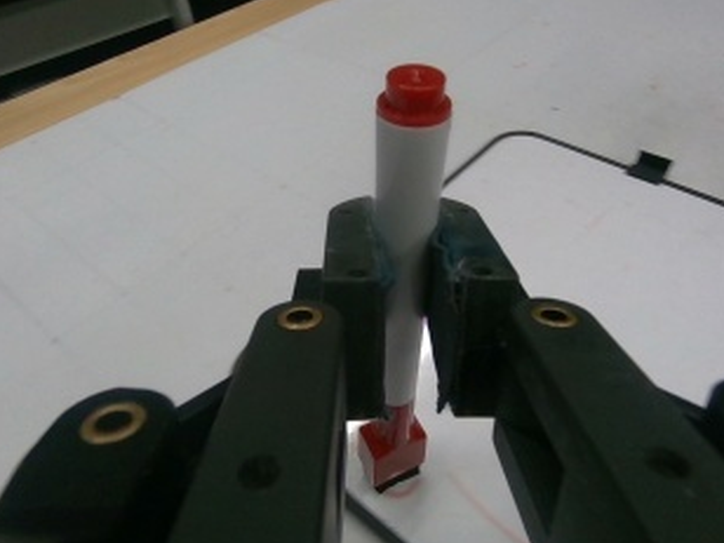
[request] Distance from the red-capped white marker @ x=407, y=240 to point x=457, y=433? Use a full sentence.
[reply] The distance of point x=457, y=433 from the red-capped white marker @ x=407, y=240 is about 8.5 cm.
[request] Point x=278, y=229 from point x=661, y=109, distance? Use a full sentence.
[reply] The vector from point x=278, y=229 to point x=661, y=109 has a length of 23.0 cm.
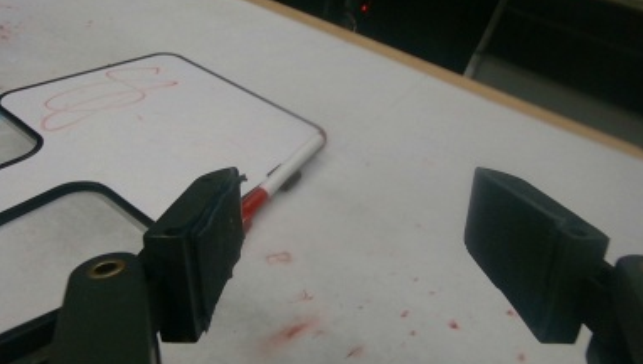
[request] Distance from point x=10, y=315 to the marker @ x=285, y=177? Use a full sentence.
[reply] The distance of the marker @ x=285, y=177 from point x=10, y=315 is about 15.8 cm.
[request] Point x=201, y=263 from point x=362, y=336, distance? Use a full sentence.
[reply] The vector from point x=201, y=263 to point x=362, y=336 has a length of 13.3 cm.
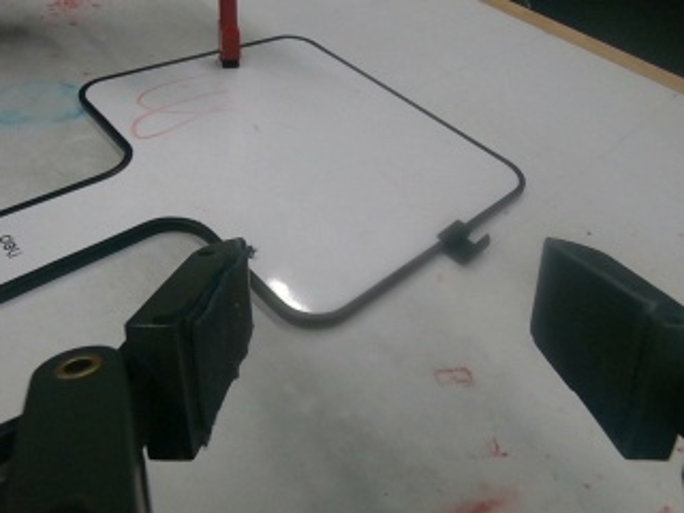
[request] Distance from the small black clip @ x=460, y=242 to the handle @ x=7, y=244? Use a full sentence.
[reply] The distance of the handle @ x=7, y=244 from the small black clip @ x=460, y=242 is about 18.2 cm.
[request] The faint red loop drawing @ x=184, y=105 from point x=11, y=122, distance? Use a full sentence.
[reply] The vector from the faint red loop drawing @ x=184, y=105 to point x=11, y=122 has a length of 8.3 cm.
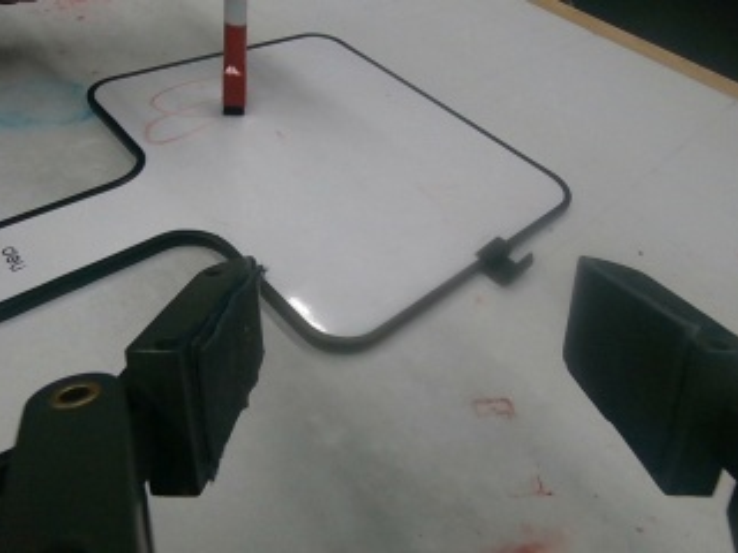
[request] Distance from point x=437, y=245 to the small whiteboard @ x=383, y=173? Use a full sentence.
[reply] The distance of the small whiteboard @ x=383, y=173 from point x=437, y=245 is about 5.0 cm.
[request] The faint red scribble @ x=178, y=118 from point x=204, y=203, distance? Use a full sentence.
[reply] The vector from the faint red scribble @ x=178, y=118 to point x=204, y=203 has a length of 6.5 cm.
